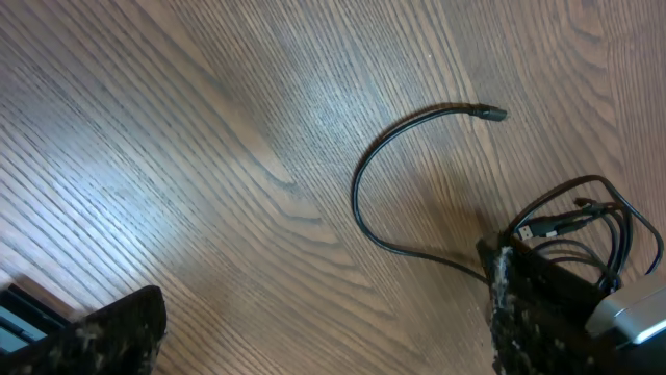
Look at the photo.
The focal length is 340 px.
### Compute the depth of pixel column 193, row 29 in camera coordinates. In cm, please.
21 cm.

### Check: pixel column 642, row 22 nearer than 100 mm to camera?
Nope.

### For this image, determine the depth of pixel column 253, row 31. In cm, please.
22 cm.

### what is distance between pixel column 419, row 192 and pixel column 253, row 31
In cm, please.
18 cm.

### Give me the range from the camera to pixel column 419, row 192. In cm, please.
29 cm.

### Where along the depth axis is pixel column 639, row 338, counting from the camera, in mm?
166 mm.

